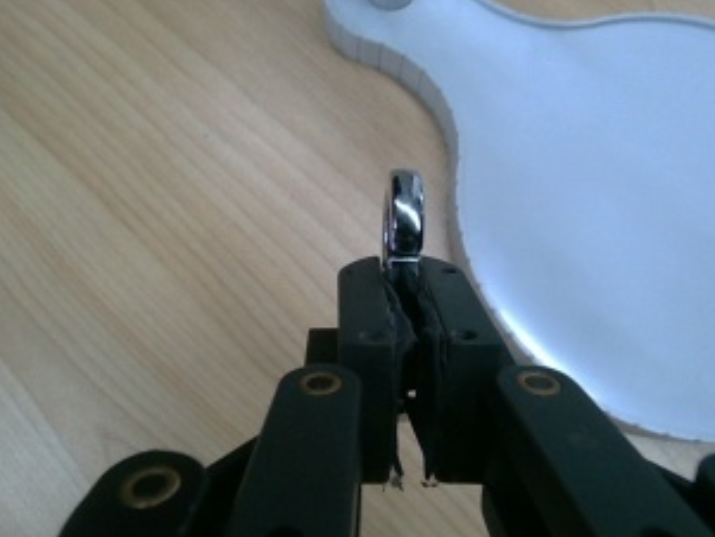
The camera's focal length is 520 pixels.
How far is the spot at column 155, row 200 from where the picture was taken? 20.7 cm, roughly.
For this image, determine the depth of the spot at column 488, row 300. Depth: 18.2 cm.
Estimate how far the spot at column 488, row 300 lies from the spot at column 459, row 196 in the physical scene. Straight line: 4.1 cm.
